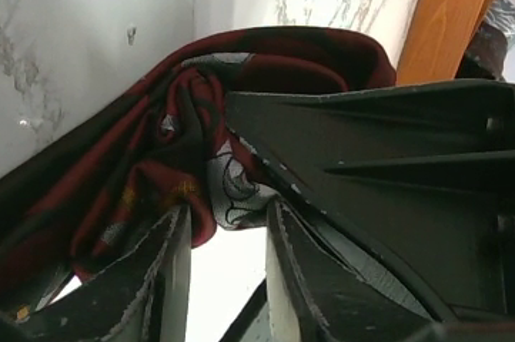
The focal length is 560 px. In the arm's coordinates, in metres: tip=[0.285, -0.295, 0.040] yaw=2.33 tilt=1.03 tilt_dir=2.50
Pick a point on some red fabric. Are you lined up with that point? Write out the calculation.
Red fabric: pixel (67, 211)
Going straight down, the gripper lands at: (200, 201)
Error right in the picture ≈ -0.029 m
Error up in the picture ≈ 0.013 m
Picture right, in the arm's axes = (cos(yaw), sin(yaw)) = (cos(2.33), sin(2.33)) = (-0.688, 0.725)
Picture up, in the arm's axes = (-sin(yaw), cos(yaw)) = (-0.725, -0.688)
Move = error right × picture right + error up × picture up = -0.029 × (-0.688, 0.725) + 0.013 × (-0.725, -0.688) = (0.011, -0.030) m
Goal = tip + move = (0.285, -0.295) + (0.011, -0.030) = (0.296, -0.325) m
Length of the move = √(0.011² + (-0.030)²) = 0.032 m
Lined up (within 0.02 m)? 0.032 ≥ 0.02, so no
